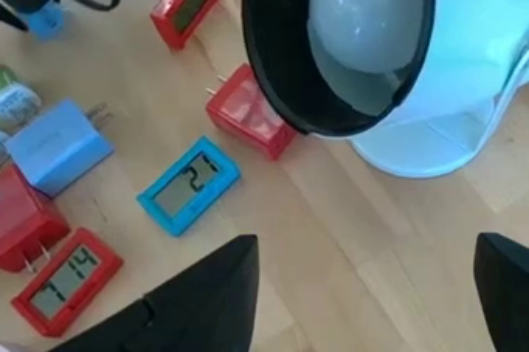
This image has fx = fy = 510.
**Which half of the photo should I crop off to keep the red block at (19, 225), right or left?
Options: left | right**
right

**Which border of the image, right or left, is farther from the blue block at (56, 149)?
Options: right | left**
right

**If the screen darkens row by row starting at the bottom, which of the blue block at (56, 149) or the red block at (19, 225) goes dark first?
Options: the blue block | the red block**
the red block

